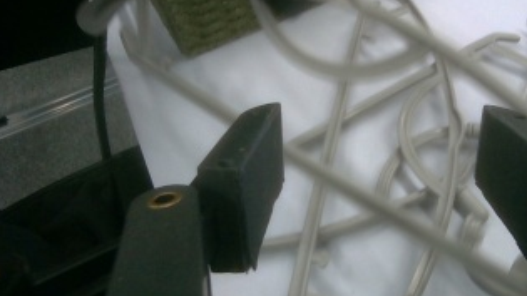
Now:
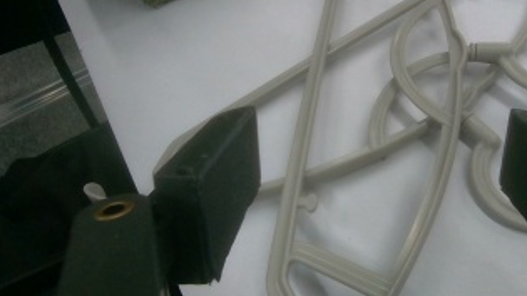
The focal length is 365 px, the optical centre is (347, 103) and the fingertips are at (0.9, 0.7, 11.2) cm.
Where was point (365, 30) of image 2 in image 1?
[378, 100]
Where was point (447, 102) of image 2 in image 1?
[444, 174]
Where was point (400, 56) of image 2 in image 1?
[407, 126]
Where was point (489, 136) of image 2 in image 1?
[479, 209]
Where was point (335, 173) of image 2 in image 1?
[345, 230]
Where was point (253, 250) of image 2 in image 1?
[270, 294]
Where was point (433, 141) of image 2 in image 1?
[431, 209]
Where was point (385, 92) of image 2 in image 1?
[391, 161]
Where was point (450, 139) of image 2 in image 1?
[446, 207]
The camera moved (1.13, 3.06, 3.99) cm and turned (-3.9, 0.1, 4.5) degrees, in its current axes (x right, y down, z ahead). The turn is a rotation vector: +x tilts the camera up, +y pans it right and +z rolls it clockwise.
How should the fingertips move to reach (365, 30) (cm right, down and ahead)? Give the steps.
Same point in image 1: (378, 100)
Lens distortion: small
Corrected for the turn = (378, 100) rotated by (3.9, -0.1, -4.5) degrees = (376, 73)
Parallax in y = 73 - 30 = 43 px
Pixels from centre = 73 - 103 = -30 px
Depth = (focal length * move down - pixels from centre * move ahead) / parallax = (365 * 3.06 - (-30) * 3.99) / 43 = (1116.9 - (-119.7)) / 43 = 1236.6 / 43 = 28.8 cm
Right of the camera = (x - centre x) * depth / focal length = (365 - 347) * 28.8 / 365 = 1.4 cm
Down from the camera = (y - centre y) * depth / focal length = (30 - 103) * 28.8 / 365 = -5.8 cm
From the fingertips = (right, down, depth) - fingertips = (1.4, -5.8, 28.8) - (0.9, 0.7, 11.2) = (0.5, -6.5, 17.6) cm
Between the fingers? no
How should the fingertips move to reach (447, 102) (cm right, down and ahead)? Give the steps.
Same point in image 1: (444, 174)
Lens distortion: small
Corrected for the turn = (444, 174) rotated by (3.9, -0.1, -4.5) degrees = (447, 141)
Parallax in y = 141 - 102 = 39 px
Pixels from centre = 141 - 103 = 38 px
Depth = (focal length * move down - pixels from centre * move ahead) / parallax = (365 * 3.06 - 38 * 3.99) / 39 = (1116.9 - 151.62) / 39 = 965.28 / 39 = 24.8 cm
Right of the camera = (x - centre x) * depth / focal length = (447 - 347) * 24.8 / 365 = 6.8 cm
Down from the camera = (y - centre y) * depth / focal length = (102 - 103) * 24.8 / 365 = -0.1 cm
From the fingertips = (right, down, depth) - fingertips = (6.8, -0.1, 24.8) - (0.9, 0.7, 11.2) = (5.9, -0.8, 13.6) cm
Between the fingers? no
